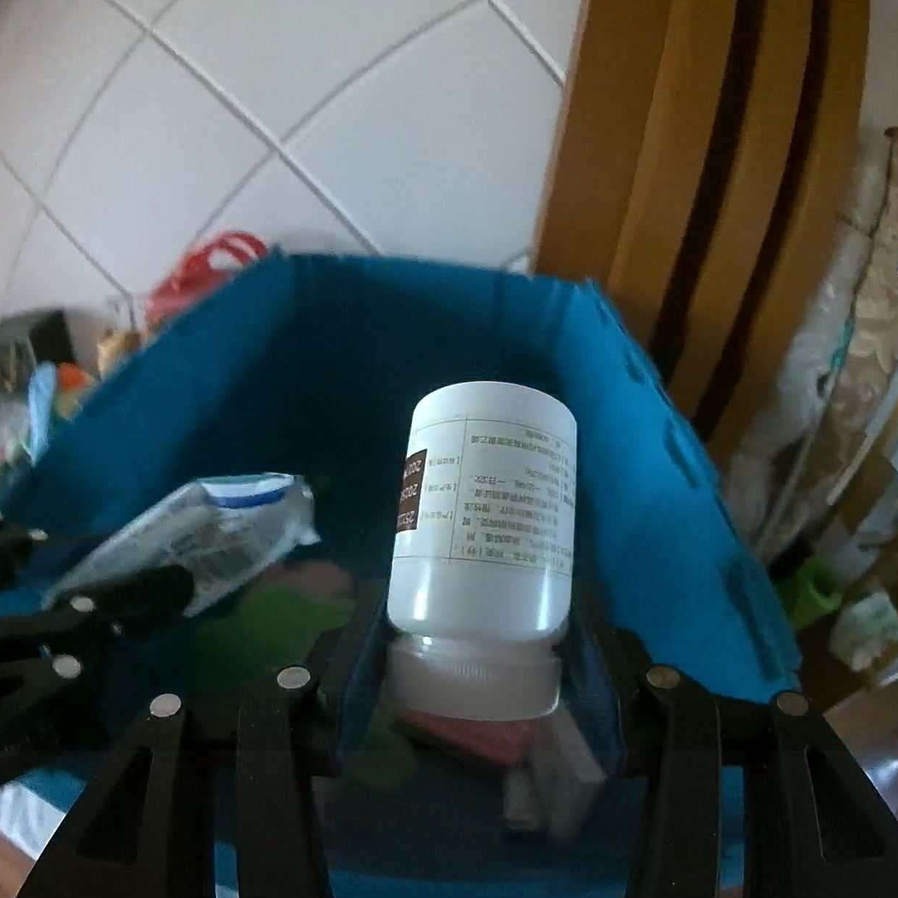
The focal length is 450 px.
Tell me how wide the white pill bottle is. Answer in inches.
Around 1.6 inches
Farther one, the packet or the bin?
The bin
